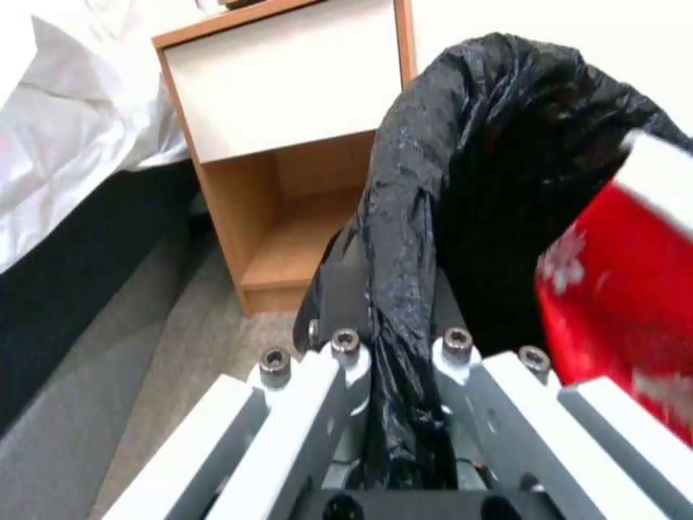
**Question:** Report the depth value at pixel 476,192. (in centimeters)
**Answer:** 17.4 centimeters

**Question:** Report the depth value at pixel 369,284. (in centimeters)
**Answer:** 10.5 centimeters

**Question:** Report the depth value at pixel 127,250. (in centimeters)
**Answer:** 60.3 centimeters

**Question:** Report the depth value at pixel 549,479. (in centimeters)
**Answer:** 6.1 centimeters

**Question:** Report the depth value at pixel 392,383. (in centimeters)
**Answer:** 9.0 centimeters

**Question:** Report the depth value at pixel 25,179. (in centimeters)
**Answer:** 37.5 centimeters

